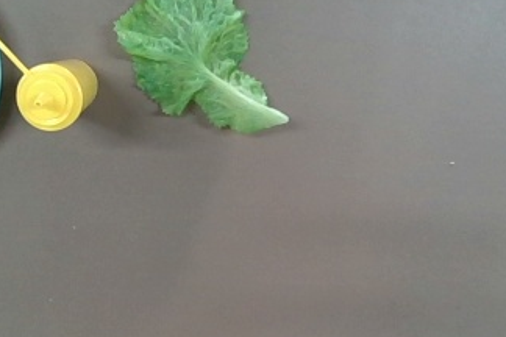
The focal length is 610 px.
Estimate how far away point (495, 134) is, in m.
0.59
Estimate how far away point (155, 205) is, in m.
0.60
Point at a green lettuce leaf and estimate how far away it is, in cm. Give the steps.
Location: (183, 33)
Opposite edges: (139, 86), (247, 40)
Span in the image = sqrt((247 - 139)^2 + (86 - 40)^2) = 117 px
Real span ≈ 10.8 cm
Depth = focal length * real span / span in the image = 610 * 10.8 / 117 = 56.3 cm
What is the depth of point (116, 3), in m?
0.55
